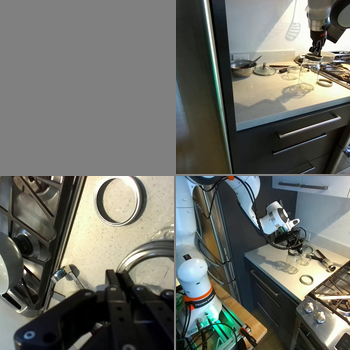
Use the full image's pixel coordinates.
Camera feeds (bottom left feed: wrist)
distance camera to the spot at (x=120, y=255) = 36.1 cm.
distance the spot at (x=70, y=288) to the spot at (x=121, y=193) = 28.2 cm.
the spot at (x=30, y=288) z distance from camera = 60.6 cm.
